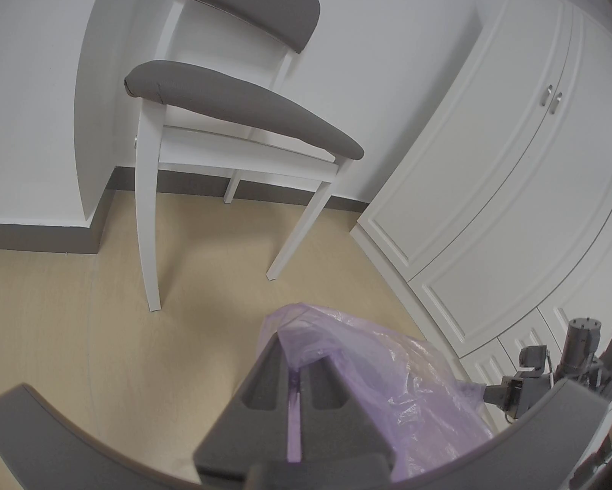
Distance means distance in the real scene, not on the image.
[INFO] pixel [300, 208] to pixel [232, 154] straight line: 78.7 cm
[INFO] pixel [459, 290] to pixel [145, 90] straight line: 96.6 cm
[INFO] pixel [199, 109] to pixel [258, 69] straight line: 51.4 cm
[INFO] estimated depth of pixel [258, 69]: 44.9 cm
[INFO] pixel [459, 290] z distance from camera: 65.5 cm
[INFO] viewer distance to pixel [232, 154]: 21.8 cm
